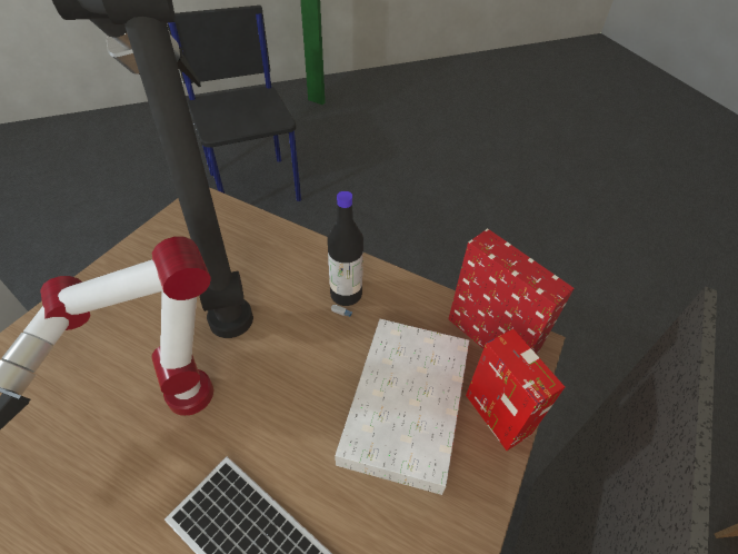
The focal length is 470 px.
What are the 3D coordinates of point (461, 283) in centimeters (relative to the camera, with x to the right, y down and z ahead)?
(19.7, 1.3, 97.9)

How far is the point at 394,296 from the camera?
1133 millimetres

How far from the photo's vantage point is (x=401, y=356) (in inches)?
38.13

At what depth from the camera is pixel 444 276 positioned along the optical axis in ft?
7.390

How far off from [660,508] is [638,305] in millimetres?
1746

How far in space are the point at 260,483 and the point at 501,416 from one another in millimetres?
449

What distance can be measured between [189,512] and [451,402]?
0.489m

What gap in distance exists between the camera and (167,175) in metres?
2.689

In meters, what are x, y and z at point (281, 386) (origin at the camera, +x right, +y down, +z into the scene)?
(-0.175, 0.223, 0.977)

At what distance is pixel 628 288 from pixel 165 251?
7.184ft

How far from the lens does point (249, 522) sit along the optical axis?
31.49 inches

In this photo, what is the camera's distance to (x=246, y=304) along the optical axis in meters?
1.066

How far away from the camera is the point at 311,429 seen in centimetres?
91.9

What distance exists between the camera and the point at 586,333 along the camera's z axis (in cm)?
205.5

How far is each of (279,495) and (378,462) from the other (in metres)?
0.182

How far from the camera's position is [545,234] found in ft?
8.078

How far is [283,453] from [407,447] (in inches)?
9.06

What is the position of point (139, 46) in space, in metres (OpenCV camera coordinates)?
(-0.318, -0.322, 0.669)
